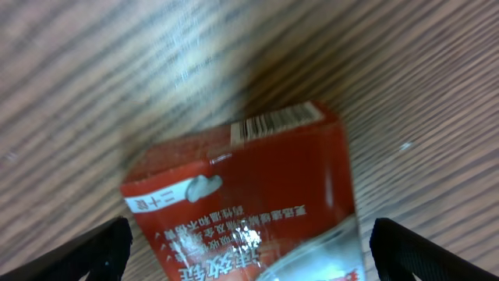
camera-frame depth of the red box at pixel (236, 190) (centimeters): 8
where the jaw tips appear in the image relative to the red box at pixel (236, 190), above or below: below
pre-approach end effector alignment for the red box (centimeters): 0 left and 2 up
